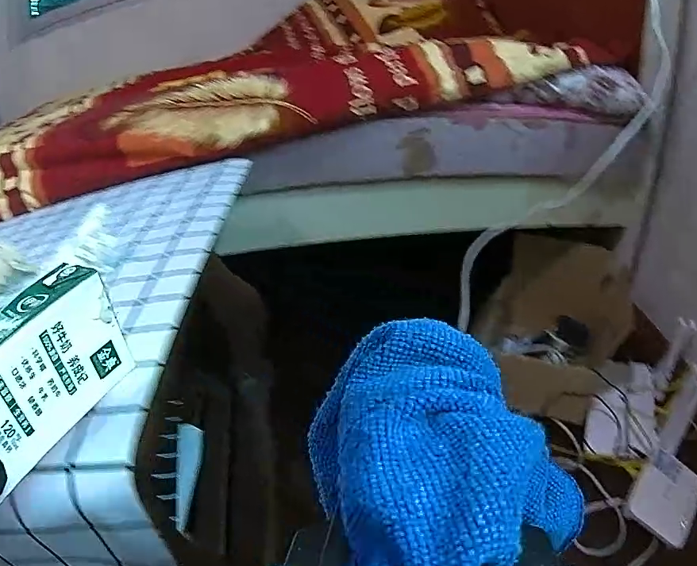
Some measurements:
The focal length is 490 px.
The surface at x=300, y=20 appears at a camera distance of 1592 mm.
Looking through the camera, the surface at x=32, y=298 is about 183 mm away.
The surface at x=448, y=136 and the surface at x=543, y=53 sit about 226 mm from each other.
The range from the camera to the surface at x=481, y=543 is 65 mm.
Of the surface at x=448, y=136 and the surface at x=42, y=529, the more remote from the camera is the surface at x=448, y=136.
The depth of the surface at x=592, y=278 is 876 mm.
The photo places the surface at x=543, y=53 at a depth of 699 mm.
